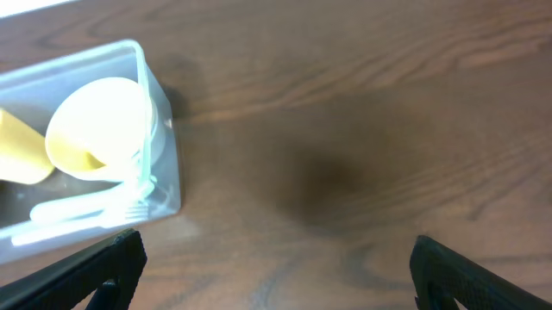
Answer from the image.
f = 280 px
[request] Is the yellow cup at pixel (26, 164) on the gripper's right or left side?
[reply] Left
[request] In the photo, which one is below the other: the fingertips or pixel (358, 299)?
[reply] Pixel (358, 299)
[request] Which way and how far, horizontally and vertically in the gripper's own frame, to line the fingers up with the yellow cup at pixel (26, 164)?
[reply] Left: 28.9 cm, down: 7.4 cm
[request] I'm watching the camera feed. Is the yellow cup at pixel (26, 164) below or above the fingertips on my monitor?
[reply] Above
